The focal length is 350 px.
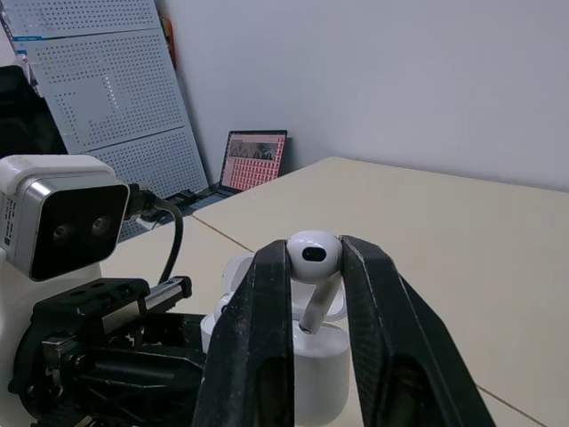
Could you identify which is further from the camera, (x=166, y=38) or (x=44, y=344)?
(x=166, y=38)

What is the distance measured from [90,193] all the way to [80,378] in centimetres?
6.5

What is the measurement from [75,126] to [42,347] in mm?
1219

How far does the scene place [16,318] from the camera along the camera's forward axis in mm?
127

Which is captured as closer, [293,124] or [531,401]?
[531,401]

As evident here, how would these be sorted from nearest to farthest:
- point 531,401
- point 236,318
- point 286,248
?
point 236,318
point 286,248
point 531,401

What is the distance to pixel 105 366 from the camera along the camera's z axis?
11.6cm

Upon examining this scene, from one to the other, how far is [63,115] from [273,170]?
721 millimetres

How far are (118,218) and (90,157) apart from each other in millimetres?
30

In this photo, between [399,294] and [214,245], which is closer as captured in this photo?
[399,294]

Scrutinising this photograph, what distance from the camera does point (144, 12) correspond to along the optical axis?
117.8 centimetres

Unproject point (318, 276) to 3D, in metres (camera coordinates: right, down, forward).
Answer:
(0.009, 0.017, 0.095)

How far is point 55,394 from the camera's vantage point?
12.2 centimetres

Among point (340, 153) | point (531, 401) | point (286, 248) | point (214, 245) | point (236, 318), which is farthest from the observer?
point (340, 153)

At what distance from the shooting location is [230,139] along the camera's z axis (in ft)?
3.72

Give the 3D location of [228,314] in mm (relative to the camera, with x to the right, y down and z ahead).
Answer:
(-11, 20, 68)

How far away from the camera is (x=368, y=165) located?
30.53 inches

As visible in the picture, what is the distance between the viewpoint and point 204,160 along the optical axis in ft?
4.60

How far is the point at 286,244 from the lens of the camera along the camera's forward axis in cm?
9.6

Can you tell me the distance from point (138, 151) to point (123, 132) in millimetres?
80

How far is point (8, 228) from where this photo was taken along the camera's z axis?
12.2 centimetres

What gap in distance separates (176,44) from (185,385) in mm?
1387

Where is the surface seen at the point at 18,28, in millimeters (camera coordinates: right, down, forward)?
(-784, -545, 1004)
